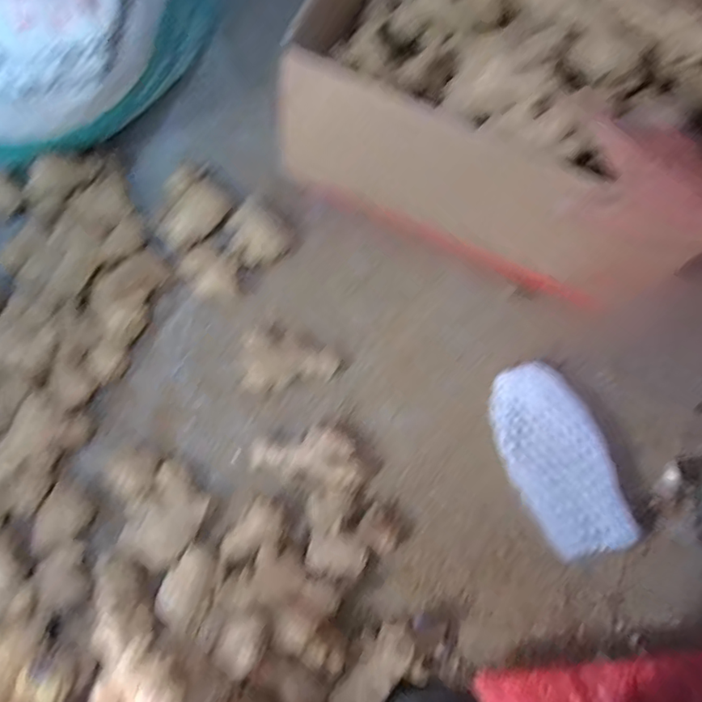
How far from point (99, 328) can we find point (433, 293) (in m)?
0.366

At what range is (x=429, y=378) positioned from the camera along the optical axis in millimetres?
623

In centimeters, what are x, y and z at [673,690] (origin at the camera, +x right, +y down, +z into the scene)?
(28.4, 29.9, 49.5)

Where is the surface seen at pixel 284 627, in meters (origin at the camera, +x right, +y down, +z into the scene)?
(-0.057, 0.238, 0.482)

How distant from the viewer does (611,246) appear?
469mm

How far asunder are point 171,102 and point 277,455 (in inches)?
17.88

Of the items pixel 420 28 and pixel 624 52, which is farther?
pixel 420 28

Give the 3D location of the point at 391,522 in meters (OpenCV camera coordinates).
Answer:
(0.040, 0.170, 0.555)

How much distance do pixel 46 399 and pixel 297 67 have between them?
1.288ft

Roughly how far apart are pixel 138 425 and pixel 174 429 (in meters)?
0.038

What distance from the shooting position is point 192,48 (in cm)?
66.2

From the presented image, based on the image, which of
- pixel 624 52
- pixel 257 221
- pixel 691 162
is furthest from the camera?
pixel 257 221

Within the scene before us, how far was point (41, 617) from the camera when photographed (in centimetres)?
52.5

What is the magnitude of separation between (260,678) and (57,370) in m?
0.355

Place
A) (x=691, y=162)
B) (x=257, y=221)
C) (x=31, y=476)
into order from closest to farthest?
(x=691, y=162) < (x=31, y=476) < (x=257, y=221)

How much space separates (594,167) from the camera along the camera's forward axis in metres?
0.449

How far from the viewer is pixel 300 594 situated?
0.499 metres

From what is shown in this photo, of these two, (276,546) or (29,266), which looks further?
(29,266)

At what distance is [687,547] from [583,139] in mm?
428

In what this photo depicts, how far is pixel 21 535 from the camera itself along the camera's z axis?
546mm

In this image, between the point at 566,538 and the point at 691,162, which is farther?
the point at 566,538

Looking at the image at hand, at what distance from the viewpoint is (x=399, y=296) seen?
652 mm

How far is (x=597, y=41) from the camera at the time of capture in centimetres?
50.4
